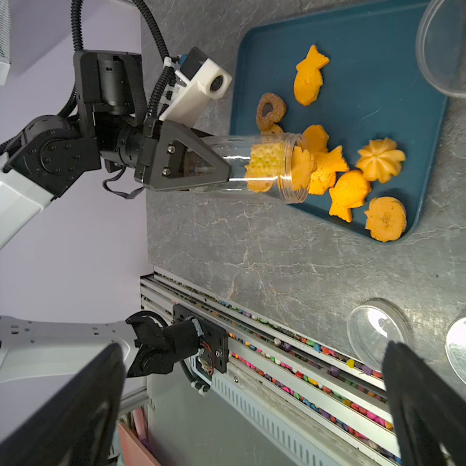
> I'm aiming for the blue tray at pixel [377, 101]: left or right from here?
Right, as far as I can tell.
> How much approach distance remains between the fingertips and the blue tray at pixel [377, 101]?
That'd be 260 mm.
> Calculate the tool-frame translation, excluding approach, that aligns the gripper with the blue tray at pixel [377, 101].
Move the gripper 127 mm to the right and 26 mm up.
